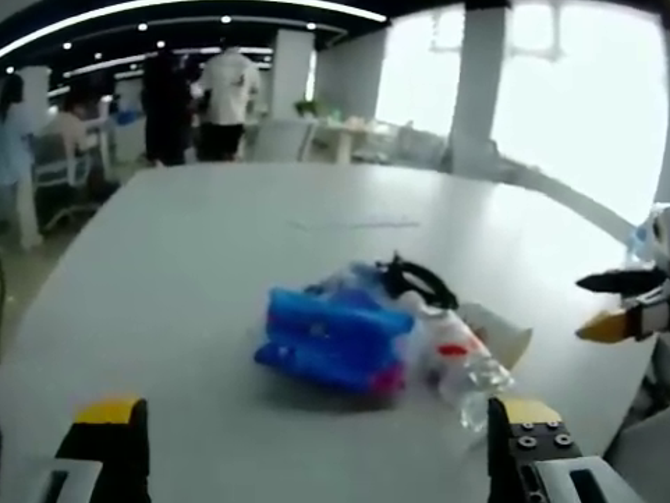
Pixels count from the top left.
> Can you tell if the paper cup @ (502, 332) is closer to the camera than the white table @ (208, 257)?
Yes
> Which sits closer to the camera, the surface at (454, 41) or the blue packet @ (330, 339), in this frame?
The blue packet @ (330, 339)
> Depth reading at the surface at (452, 303), in centimeters? Round it. Spell it out.
Thirty-eight centimetres
> Work out whether the surface at (489, 130) or the surface at (521, 105) is the more distant one.
The surface at (489, 130)
> Guess how far the surface at (92, 153) is from the lens. (Unit: centimeters) Round it. Spell it out.
Two hundred thirty-five centimetres
> Which of the surface at (322, 39) and the surface at (403, 401) is at the front, depth-wise?
The surface at (403, 401)
